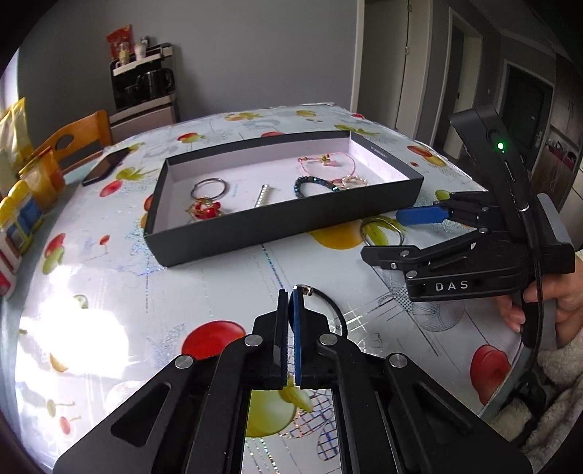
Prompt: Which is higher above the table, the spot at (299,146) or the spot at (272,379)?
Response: The spot at (272,379)

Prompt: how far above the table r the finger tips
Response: 29 mm

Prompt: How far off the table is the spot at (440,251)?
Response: 55 mm

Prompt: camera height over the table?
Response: 147 mm

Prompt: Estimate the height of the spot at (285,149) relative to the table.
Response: 17 mm

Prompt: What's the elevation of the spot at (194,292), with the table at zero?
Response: 0 mm

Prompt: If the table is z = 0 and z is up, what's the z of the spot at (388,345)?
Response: 0 mm

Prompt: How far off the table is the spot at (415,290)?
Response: 41 mm

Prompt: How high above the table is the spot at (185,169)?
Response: 16 mm

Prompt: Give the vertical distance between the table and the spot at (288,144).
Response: 24 mm

